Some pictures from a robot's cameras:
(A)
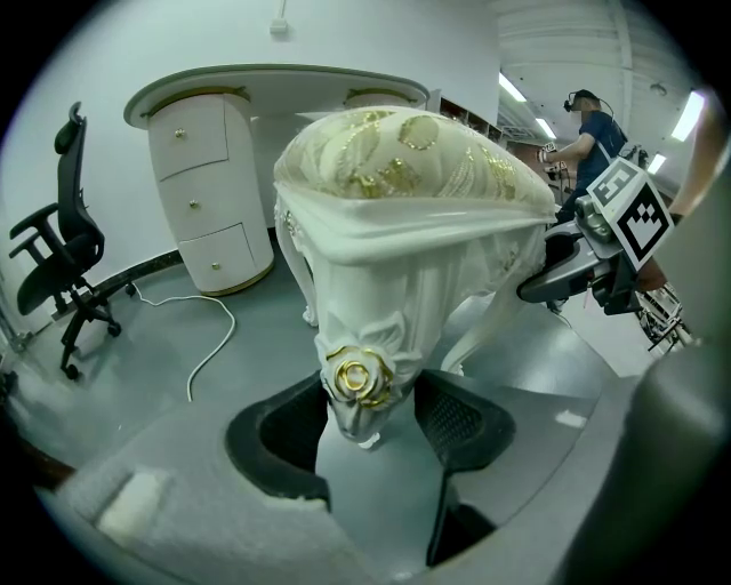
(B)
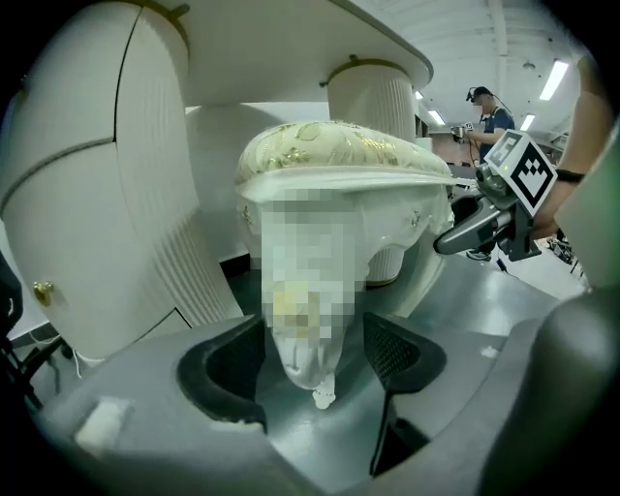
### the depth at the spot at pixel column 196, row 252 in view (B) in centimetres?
roughly 21.1cm

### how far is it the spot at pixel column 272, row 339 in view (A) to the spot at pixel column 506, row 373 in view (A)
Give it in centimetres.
roughly 64.9cm

